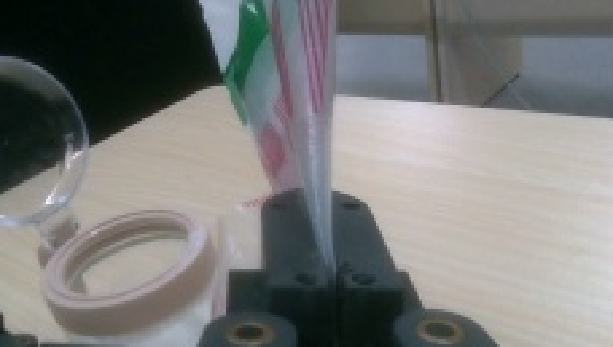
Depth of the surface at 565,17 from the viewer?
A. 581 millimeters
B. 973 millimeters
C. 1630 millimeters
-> C
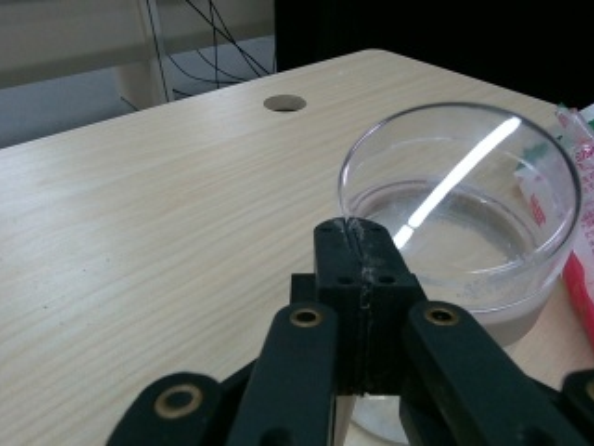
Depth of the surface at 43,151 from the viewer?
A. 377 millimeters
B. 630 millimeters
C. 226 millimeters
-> A
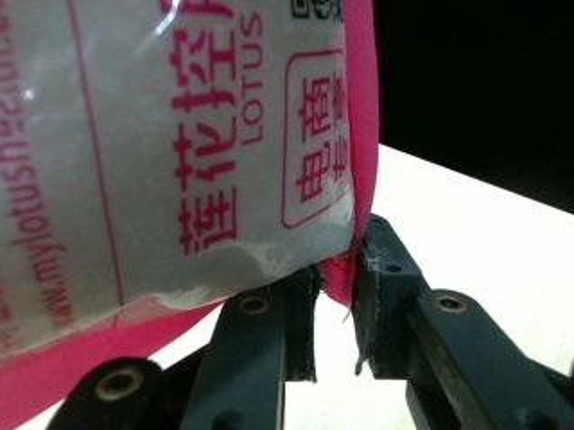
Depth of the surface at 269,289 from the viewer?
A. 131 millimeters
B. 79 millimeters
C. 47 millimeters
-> B
